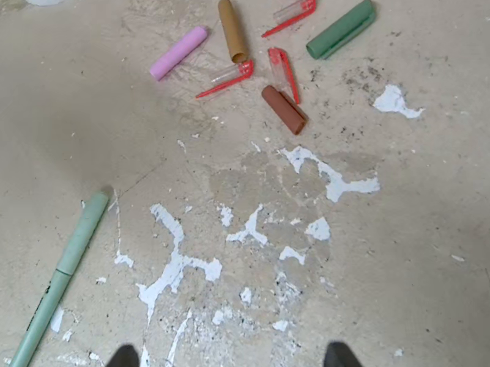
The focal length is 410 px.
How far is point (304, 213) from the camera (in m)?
0.269
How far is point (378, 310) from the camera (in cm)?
23.4
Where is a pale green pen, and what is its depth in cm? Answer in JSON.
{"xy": [95, 206], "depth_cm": 30.6}
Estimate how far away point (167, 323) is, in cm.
26.5
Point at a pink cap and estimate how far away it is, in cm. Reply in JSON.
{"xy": [197, 35], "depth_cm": 34.7}
